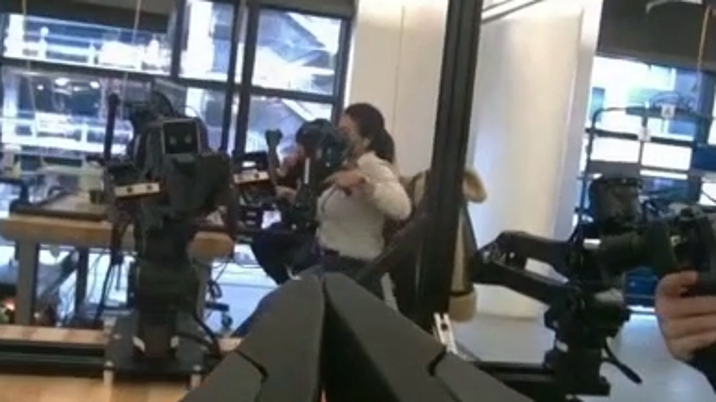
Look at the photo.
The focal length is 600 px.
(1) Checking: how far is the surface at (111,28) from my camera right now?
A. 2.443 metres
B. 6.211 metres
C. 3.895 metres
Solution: C
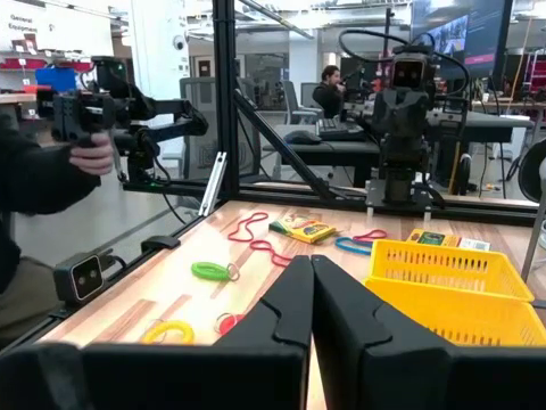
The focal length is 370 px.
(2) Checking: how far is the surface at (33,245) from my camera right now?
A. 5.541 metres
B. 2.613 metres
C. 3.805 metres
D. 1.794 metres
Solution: B
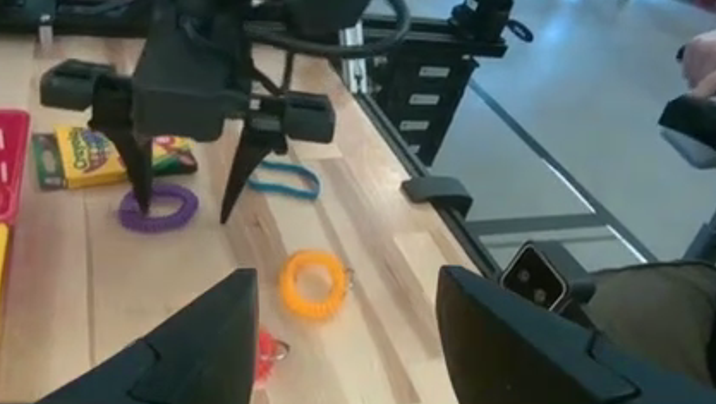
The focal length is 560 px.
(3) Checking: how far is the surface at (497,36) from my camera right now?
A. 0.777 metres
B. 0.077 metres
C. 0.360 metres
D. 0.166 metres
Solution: A
